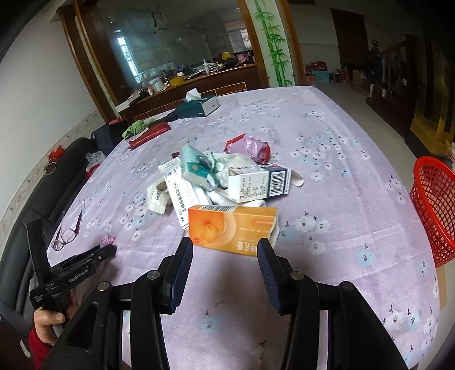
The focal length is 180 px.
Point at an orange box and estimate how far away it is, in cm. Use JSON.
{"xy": [232, 229], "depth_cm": 18.8}
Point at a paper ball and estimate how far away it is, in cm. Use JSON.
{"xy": [107, 240], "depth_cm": 27.1}
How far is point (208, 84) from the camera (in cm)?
97.7
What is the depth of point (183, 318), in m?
0.153
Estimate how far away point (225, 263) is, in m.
0.194
